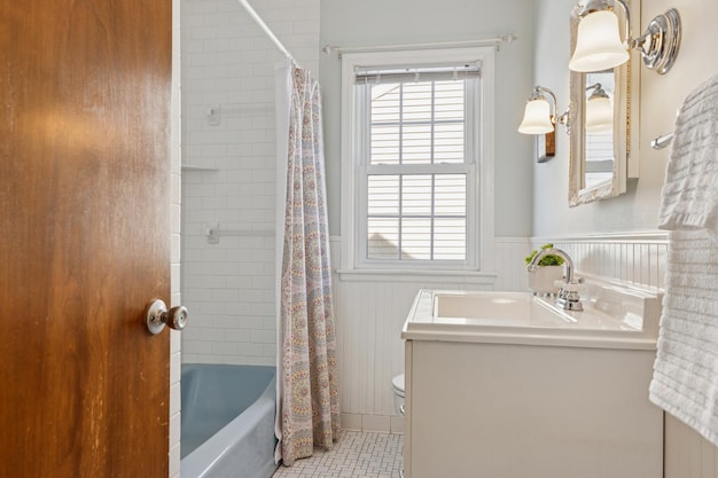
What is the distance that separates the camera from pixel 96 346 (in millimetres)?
789

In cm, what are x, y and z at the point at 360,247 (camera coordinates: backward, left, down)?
(-283, -1, 5)

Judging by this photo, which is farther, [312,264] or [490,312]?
[312,264]

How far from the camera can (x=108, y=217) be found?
0.81 meters

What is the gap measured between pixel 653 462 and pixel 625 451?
0.20ft

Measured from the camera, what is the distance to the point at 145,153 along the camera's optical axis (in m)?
0.91

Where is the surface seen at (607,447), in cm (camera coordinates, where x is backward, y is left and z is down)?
(-105, -54, 45)

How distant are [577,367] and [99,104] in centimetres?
108

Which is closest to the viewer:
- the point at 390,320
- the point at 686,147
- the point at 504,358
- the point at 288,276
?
the point at 686,147

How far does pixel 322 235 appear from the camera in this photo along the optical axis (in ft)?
8.49

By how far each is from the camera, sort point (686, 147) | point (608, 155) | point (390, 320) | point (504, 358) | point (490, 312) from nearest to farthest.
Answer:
point (686, 147), point (504, 358), point (608, 155), point (490, 312), point (390, 320)

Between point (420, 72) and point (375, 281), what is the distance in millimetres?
1225

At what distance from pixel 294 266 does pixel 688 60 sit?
170 centimetres

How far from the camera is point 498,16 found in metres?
2.67

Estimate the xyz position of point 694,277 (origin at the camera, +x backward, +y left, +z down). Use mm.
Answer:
(-744, -514, 60)

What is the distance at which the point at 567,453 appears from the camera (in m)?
1.07

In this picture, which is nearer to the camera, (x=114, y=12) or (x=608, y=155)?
(x=114, y=12)

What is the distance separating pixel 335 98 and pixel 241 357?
159 cm

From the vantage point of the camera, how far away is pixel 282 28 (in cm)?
286

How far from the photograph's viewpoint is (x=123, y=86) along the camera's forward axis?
85 centimetres

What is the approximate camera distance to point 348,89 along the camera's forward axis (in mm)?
2777

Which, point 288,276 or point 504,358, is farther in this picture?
point 288,276

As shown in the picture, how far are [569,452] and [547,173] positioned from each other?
4.93 ft
